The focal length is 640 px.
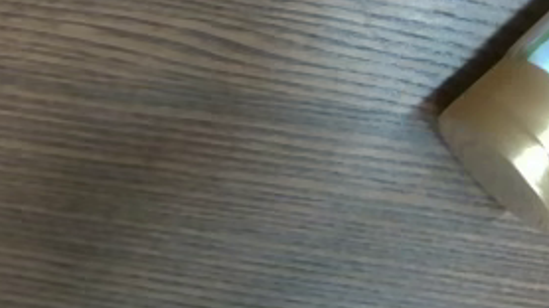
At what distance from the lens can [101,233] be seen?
0.226 meters

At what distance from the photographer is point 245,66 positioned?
21.7 cm

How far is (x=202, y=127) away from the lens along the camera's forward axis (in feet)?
0.720

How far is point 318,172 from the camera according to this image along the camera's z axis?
0.723ft

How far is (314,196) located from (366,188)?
1.8cm

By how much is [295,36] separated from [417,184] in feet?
0.214

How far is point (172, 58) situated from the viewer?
0.217m

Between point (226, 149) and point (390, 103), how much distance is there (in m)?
0.058

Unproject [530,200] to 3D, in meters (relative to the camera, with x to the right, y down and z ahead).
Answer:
(0.072, 0.013, 0.179)

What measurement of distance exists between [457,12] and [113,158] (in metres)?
0.126

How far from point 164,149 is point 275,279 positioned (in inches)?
2.36

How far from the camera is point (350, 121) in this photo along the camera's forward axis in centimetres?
21.8

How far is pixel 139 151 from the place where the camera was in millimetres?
221

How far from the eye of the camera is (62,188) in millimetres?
224

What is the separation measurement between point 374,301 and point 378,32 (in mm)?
93

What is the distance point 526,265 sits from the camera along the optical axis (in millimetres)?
223

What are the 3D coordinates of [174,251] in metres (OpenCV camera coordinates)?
(-0.035, 0.035, 0.226)

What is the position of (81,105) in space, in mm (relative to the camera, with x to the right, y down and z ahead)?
(-66, -16, 220)
